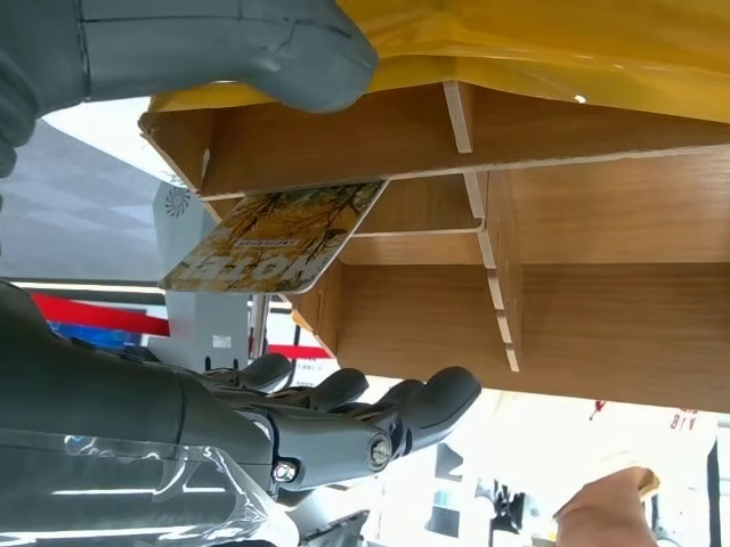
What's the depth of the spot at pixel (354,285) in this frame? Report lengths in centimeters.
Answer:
29.0 cm
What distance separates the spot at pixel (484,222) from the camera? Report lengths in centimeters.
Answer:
16.2 cm
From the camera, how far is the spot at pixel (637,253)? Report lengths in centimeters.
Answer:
23.2 cm
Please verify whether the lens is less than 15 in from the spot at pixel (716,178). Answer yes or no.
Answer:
Yes
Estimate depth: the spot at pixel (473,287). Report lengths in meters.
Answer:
0.264 m
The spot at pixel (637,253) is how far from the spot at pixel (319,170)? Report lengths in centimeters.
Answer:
15.7 cm
